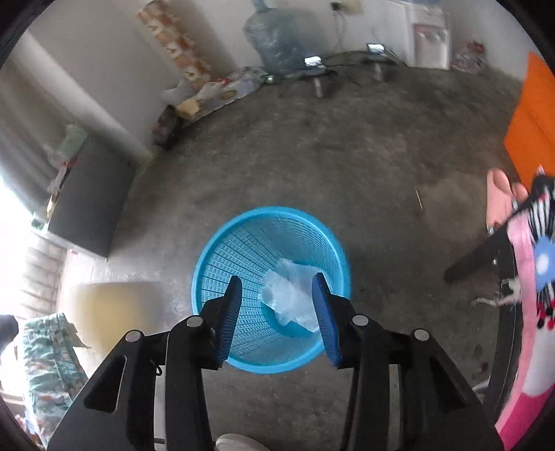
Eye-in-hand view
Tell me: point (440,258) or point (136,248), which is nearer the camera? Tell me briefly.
Going with point (440,258).
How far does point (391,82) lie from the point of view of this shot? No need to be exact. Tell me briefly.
It's roughly 65 centimetres from the lens.
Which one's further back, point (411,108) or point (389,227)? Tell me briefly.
I'd go with point (411,108).
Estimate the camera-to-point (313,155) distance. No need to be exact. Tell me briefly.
I'd estimate 63 centimetres.
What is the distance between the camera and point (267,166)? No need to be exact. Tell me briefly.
68 centimetres.
